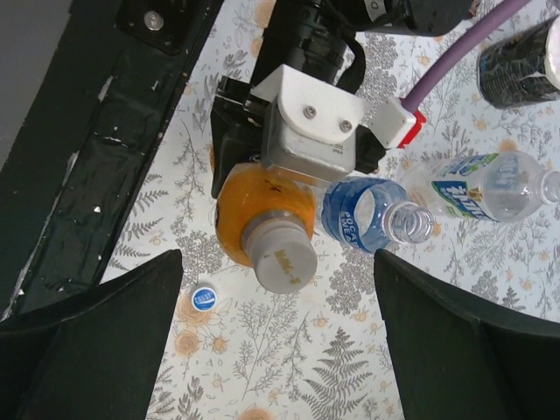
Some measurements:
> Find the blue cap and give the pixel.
(203, 298)
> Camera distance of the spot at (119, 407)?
3.6 inches
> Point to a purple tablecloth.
I can't tell, because I don't see any purple tablecloth.
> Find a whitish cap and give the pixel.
(282, 261)
